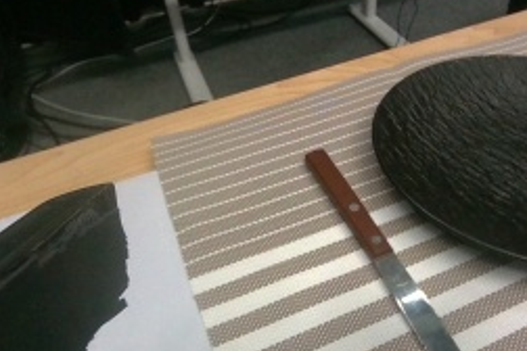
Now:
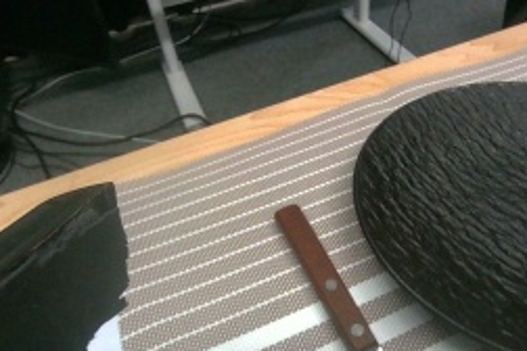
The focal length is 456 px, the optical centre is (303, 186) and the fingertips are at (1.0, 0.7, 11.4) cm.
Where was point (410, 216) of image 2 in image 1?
[420, 158]
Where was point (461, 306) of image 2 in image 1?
[461, 223]
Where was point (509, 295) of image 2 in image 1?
[499, 216]
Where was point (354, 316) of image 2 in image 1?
[373, 230]
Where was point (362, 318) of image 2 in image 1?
[382, 231]
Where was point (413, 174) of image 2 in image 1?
[421, 126]
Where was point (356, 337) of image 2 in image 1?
[375, 245]
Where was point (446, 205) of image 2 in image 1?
[449, 151]
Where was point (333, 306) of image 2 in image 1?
[356, 223]
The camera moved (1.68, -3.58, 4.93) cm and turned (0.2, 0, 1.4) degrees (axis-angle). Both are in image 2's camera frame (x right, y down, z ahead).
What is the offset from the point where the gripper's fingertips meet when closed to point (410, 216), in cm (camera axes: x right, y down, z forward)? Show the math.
Match in image 1: (420, 158)
Lens distortion: small
With the camera's turn undone = (420, 158) rotated by (-0.2, 0, -1.4) degrees = (419, 157)
Parallax in y = 157 − 216 = -59 px
Pixels from centre = 157 − 186 = -29 px
Depth = (focal length × move down − pixels from centre × move ahead) / parallax = (456 × (-3.58) − (-29) × 4.93) / (-59) = (-1632.48 − (-142.97)) / (-59) = -1489.51 / (-59) = 25.2 cm
Right of the camera = (x − centre x) × depth / focal length = (410 − 303) × 25.2 / 456 = 5.9 cm
Down from the camera = (y − centre y) × depth / focal length = (216 − 186) × 25.2 / 456 = 1.7 cm
Offset = (right, down, depth) − fingertips = (5.9, 1.7, 25.2) − (1.0, 0.7, 11.4) = (4.9, 1.0, 13.8) cm
Between the fingers? no
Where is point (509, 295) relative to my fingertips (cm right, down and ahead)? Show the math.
Match in image 1: (499, 216)
Lens distortion: small
With the camera's turn undone = (499, 216) rotated by (-0.2, 0, -1.4) degrees = (500, 213)
Parallax in y = 213 − 295 = -82 px
Pixels from centre = 213 − 186 = 27 px
Depth = (focal length × move down − pixels from centre × move ahead) / parallax = (456 × (-3.58) − 27 × 4.93) / (-82) = (-1632.48 − 133.11) / (-82) = -1765.59 / (-82) = 21.5 cm
Right of the camera = (x − centre x) × depth / focal length = (509 − 303) × 21.5 / 456 = 9.7 cm
Down from the camera = (y − centre y) × depth / focal length = (295 − 186) × 21.5 / 456 = 5.1 cm
Offset = (right, down, depth) − fingertips = (9.7, 5.1, 21.5) − (1.0, 0.7, 11.4) = (8.7, 4.4, 10.1) cm
Between the fingers? no
